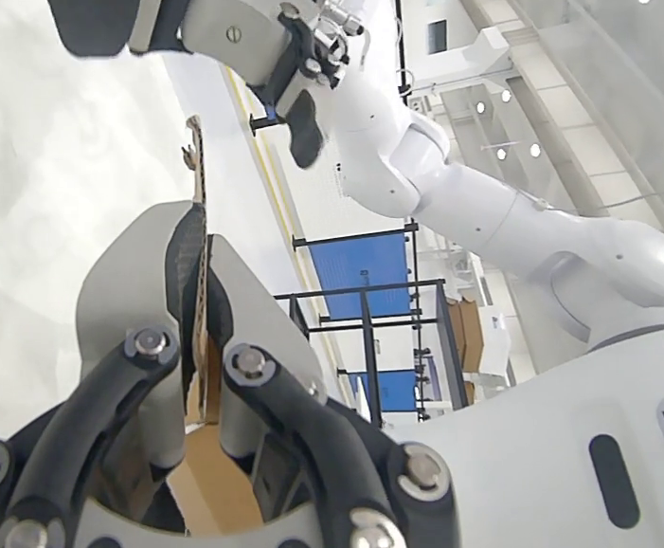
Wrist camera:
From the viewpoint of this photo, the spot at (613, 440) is 42.4 centimetres away.
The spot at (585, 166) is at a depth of 533.0 centimetres.
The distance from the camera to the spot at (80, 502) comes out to 5.9 centimetres.
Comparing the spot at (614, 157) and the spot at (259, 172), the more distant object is the spot at (614, 157).
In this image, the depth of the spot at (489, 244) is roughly 59.8 centimetres.
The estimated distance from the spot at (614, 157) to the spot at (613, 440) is 574.1 centimetres.
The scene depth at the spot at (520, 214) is 58.6 centimetres.
